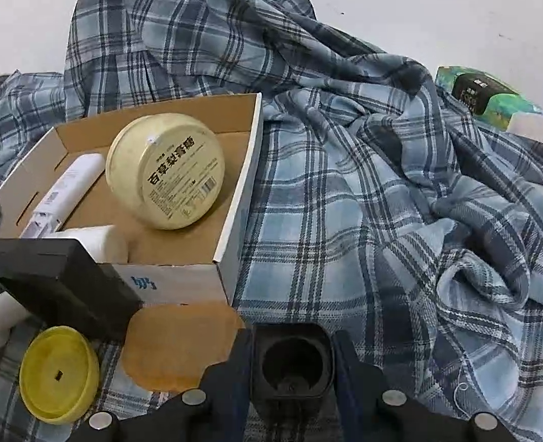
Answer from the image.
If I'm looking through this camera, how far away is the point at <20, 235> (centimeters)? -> 22.1
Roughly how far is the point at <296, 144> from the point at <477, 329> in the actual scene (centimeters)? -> 19.8
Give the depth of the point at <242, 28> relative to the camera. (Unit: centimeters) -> 26.8
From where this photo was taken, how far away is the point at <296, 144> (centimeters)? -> 26.1
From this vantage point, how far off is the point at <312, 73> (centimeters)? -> 28.3
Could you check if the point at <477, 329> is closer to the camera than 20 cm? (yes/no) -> Yes.
